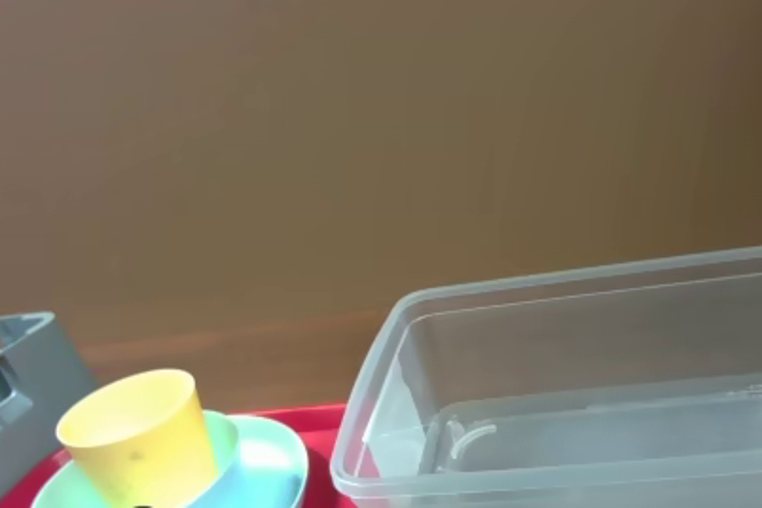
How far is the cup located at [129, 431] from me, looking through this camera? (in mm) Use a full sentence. From the lens, the cup located at [129, 431] is about 334 mm away.
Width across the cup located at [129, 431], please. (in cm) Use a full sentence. The cup located at [129, 431] is roughly 6.8 cm across.
